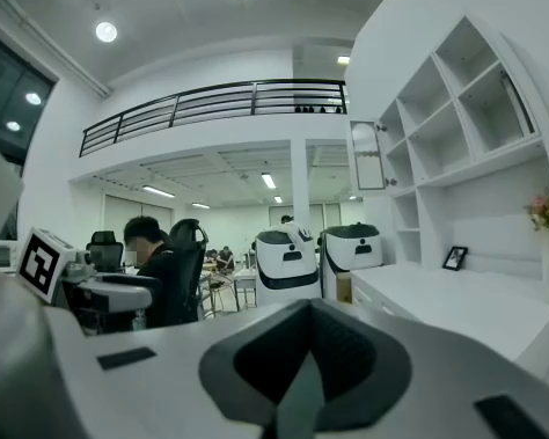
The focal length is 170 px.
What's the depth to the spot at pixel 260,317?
Approx. 8.0 cm.
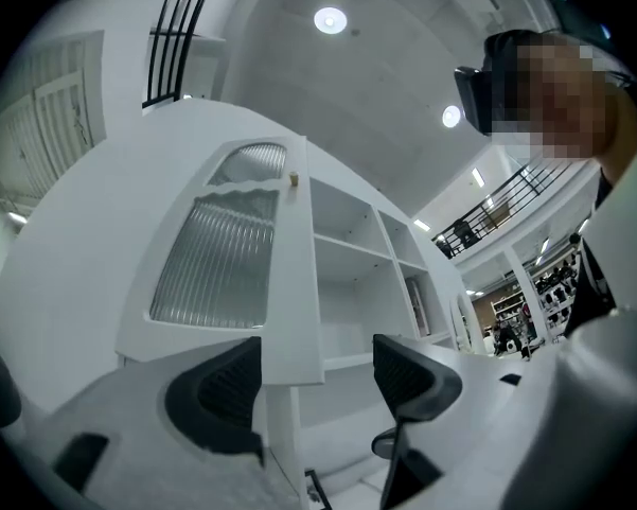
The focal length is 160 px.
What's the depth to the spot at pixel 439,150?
Approx. 351.1 cm.
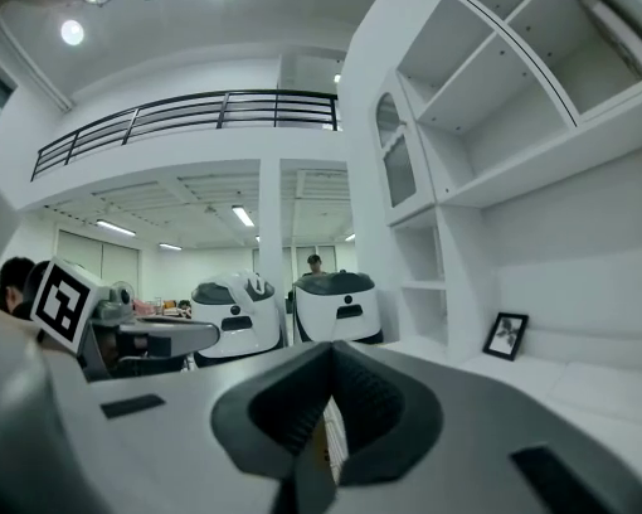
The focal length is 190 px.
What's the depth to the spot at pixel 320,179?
Approx. 274.8 cm.
